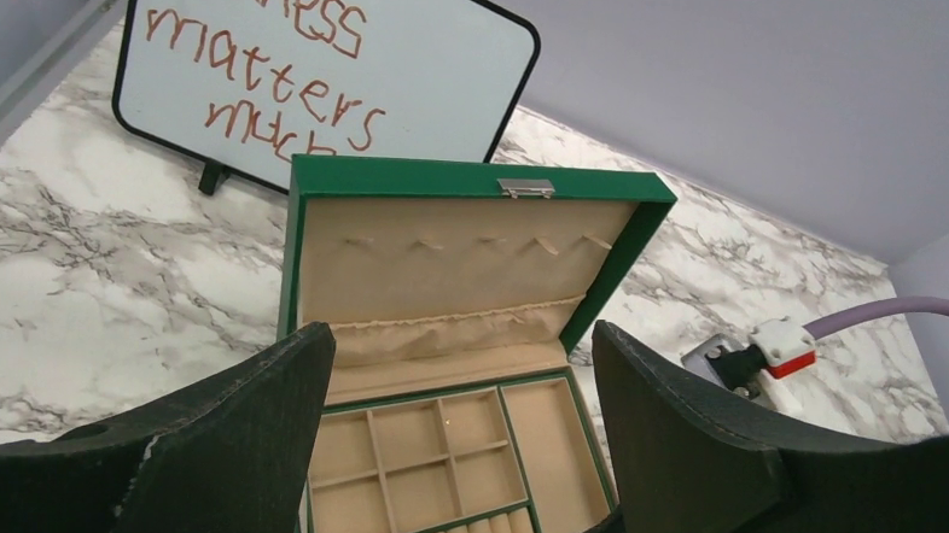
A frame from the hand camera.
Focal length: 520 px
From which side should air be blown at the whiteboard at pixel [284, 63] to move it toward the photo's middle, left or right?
left
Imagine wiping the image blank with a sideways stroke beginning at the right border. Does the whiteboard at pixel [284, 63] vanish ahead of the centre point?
no
